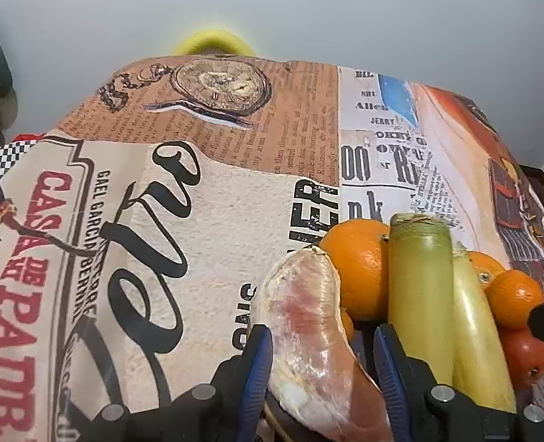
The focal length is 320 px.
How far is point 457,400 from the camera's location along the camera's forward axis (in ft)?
0.197

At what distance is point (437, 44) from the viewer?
1.035 meters

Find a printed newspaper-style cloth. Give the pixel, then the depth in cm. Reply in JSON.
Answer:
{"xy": [171, 230], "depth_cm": 22.4}

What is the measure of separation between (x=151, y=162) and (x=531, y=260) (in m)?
0.375

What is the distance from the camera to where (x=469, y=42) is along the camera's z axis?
1010 millimetres

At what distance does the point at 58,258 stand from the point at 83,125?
173 mm

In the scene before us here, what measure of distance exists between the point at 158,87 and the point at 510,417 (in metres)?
0.397

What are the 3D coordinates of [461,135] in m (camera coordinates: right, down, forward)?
(0.246, -0.121, 0.354)

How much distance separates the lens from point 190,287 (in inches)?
7.90

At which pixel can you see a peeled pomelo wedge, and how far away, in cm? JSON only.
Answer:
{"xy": [314, 348], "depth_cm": 13.3}

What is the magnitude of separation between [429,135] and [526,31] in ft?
4.569

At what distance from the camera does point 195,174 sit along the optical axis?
264mm

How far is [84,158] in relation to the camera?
26.8 centimetres

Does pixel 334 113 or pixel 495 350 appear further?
pixel 334 113

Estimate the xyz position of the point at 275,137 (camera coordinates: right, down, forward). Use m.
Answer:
(0.002, -0.088, 0.325)

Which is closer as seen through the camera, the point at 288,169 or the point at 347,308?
the point at 347,308

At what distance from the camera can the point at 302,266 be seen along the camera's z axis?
0.151 meters

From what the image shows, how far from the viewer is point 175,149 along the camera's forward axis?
0.885ft

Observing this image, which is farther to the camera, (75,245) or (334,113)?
(334,113)
